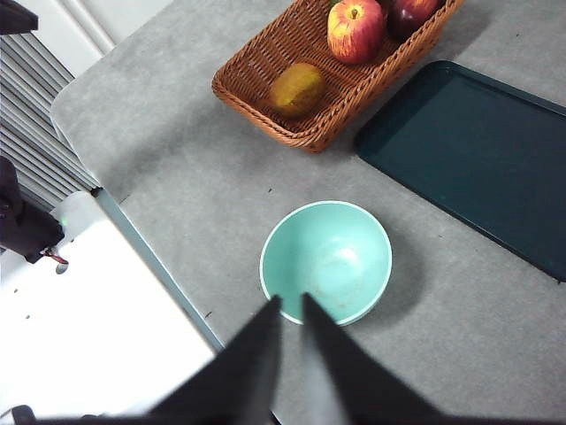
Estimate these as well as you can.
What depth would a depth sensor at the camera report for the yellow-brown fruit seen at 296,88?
about 0.469 m
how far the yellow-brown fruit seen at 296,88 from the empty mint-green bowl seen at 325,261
about 0.206 m
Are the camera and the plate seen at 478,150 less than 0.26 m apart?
no
